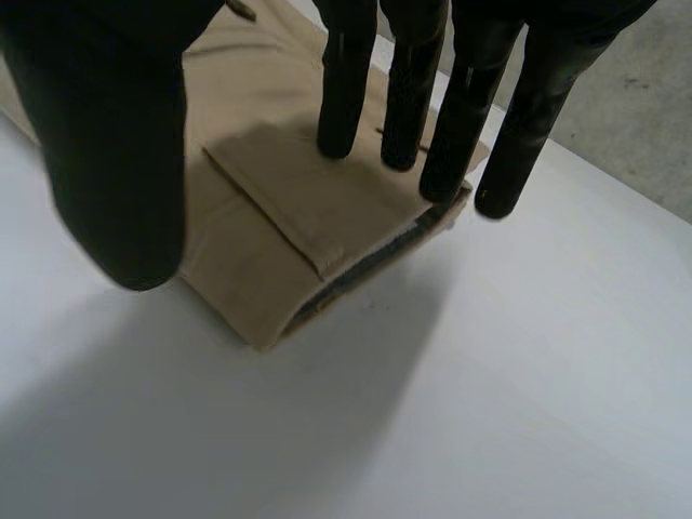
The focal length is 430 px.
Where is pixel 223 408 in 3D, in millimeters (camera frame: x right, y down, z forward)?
(-58, 75, 208)

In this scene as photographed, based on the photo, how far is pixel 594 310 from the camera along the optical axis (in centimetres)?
35.5

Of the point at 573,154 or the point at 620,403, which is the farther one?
the point at 573,154

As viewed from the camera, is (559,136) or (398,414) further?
(559,136)

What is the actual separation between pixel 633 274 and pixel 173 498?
0.429 m

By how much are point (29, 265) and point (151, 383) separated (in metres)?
0.089

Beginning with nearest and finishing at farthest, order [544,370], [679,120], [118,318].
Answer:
1. [118,318]
2. [544,370]
3. [679,120]

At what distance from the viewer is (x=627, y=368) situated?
327mm

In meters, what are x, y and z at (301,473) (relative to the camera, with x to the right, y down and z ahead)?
(-0.020, 0.105, 0.205)

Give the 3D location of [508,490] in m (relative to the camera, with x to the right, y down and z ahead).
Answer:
(0.093, 0.131, 0.237)

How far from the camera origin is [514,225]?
386 millimetres

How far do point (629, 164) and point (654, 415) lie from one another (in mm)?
404

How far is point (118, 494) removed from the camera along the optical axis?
0.569 feet

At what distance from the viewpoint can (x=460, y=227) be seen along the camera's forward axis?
0.356 meters

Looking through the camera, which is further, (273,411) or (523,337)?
(523,337)

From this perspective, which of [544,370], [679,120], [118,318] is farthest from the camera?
[679,120]

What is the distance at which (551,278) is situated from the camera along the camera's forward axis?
1.183ft

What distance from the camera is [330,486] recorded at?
0.206 metres

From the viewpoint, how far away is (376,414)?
235mm

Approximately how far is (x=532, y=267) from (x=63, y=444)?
33.9cm

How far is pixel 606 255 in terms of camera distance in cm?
41.3

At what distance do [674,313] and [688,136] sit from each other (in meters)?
0.292

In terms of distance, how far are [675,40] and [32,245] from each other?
683mm
